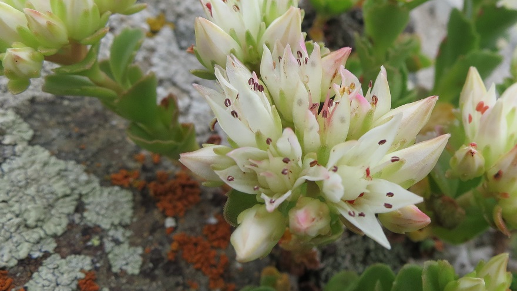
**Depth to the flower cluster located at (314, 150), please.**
8cm

